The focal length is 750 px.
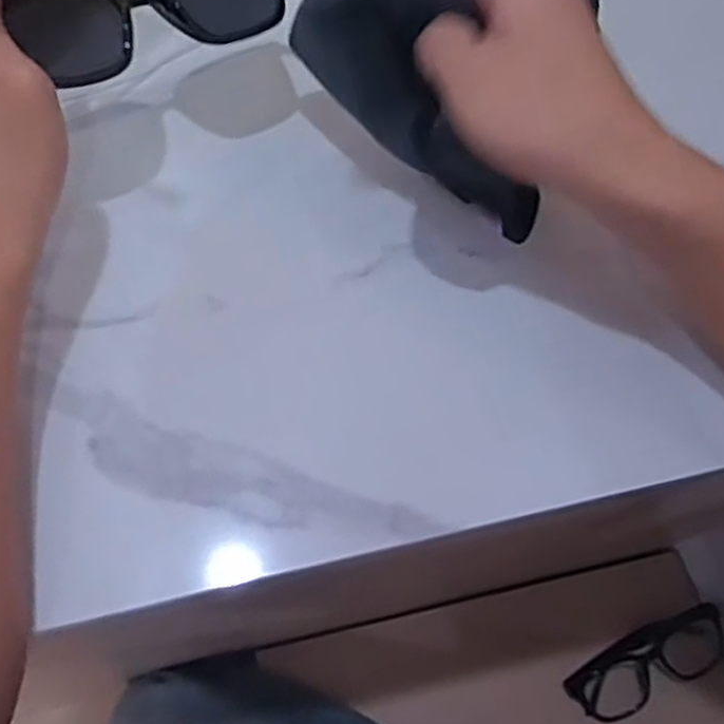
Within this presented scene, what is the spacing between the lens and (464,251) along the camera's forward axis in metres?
0.391

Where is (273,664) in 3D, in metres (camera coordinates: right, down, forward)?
(-0.079, 0.264, 0.668)

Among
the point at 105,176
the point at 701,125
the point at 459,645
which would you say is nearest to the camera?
the point at 105,176

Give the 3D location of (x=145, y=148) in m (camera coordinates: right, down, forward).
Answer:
(-0.120, -0.118, 0.397)

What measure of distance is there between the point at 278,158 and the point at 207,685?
17.09 inches

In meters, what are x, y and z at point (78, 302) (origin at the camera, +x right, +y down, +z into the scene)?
(-0.140, -0.029, 0.357)

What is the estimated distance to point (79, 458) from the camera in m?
0.325

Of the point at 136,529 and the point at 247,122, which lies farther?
the point at 247,122

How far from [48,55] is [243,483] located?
273mm

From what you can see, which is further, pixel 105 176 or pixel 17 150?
pixel 105 176

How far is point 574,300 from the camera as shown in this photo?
0.387 meters

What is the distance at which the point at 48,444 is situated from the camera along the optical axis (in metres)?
0.325

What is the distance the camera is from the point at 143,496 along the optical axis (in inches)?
12.61

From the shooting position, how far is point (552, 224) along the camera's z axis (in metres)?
0.381

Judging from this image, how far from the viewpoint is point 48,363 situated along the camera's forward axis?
34.2 centimetres

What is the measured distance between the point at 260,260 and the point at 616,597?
53.2 cm

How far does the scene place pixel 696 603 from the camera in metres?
0.729

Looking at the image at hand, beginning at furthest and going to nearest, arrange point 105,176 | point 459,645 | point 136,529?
point 459,645, point 105,176, point 136,529

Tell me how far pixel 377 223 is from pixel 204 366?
118 mm

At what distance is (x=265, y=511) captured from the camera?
1.061ft

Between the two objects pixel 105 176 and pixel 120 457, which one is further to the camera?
pixel 105 176

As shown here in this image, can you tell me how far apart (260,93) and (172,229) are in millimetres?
104

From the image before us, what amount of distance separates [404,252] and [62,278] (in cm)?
17.3
